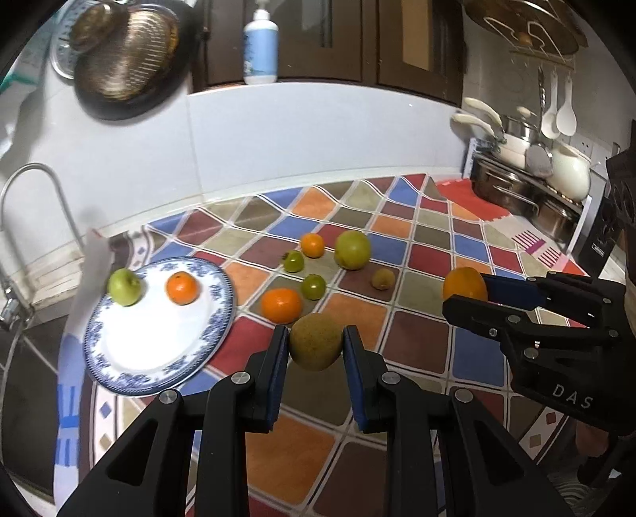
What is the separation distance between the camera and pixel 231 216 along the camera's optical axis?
0.412m

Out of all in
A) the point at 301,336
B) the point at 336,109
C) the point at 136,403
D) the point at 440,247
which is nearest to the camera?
the point at 301,336

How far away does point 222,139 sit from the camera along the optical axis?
0.354 m

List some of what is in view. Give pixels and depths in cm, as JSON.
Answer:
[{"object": "brownish pear", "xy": [316, 342], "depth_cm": 10.7}, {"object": "blue-rimmed plate", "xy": [159, 374], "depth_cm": 18.4}]

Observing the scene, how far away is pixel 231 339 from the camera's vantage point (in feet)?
0.768

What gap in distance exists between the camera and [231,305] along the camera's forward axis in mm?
253

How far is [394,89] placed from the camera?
463 millimetres

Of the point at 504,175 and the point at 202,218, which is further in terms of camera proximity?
the point at 504,175

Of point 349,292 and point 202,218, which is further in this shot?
point 202,218

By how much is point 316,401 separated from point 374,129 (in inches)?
19.95

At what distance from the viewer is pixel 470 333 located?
0.233 metres

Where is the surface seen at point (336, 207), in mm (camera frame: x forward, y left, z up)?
(469, -41, 123)

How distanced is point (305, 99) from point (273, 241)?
269 millimetres

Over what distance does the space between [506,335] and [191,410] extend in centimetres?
13.5

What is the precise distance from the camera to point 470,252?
35.8 cm

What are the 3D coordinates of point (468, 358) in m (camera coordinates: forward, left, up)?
(0.208, -0.161, -0.092)

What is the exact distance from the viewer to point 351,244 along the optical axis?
0.298 metres

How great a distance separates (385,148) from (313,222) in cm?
26.1
